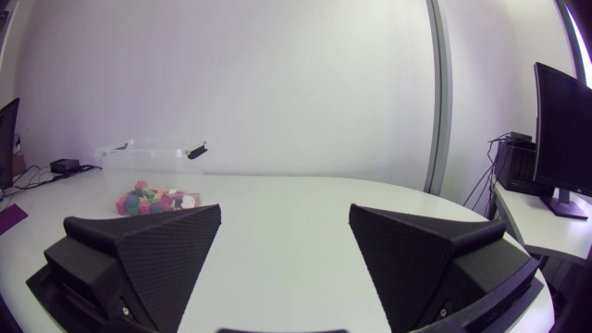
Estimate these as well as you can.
Length of the straight line joining the container at x=148, y=152 and the spot at pixel x=276, y=277? Use centimetres. Round it.
34 centimetres
Compare the depth of the spot at pixel x=424, y=203 and the container at x=148, y=152; which is closer to the camera?
the container at x=148, y=152
Would the spot at pixel x=376, y=37 be more than 54 centimetres from the camera in this shot? Yes or no?
yes
Which is more close to camera, the spot at pixel x=276, y=277 or the spot at pixel x=418, y=33?
the spot at pixel x=276, y=277
What's the distance from my viewpoint to the spot at pixel x=320, y=78? Use centimetres. Round it.
75 centimetres
Tell me the distance between the camera and the spot at pixel x=118, y=108. Use centimetres. Round it.
73 centimetres
Depth estimate for the spot at pixel x=174, y=96, please. Use centimetres. Round it.
73 centimetres
